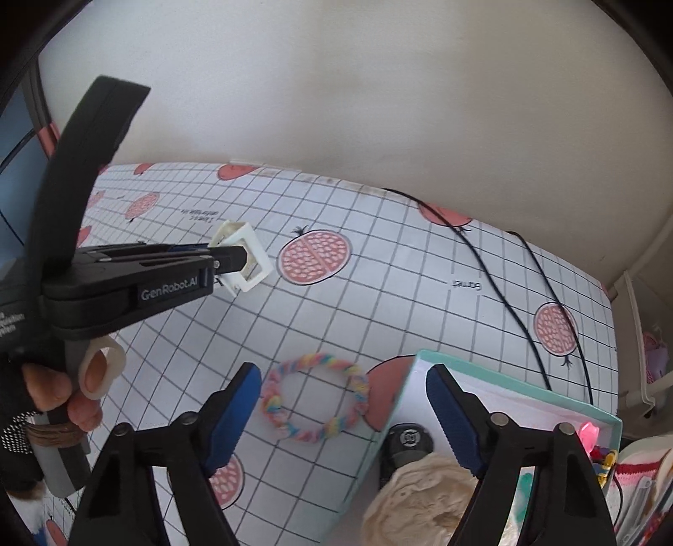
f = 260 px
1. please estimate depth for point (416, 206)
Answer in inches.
That's 10.8in.
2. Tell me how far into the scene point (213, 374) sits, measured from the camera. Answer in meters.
0.180m or so.
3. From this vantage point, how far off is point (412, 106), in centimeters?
25.1cm or so.
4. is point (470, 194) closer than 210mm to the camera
no
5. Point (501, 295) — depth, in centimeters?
Roughly 21.2cm.
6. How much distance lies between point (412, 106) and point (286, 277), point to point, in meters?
Best guess: 0.261m.
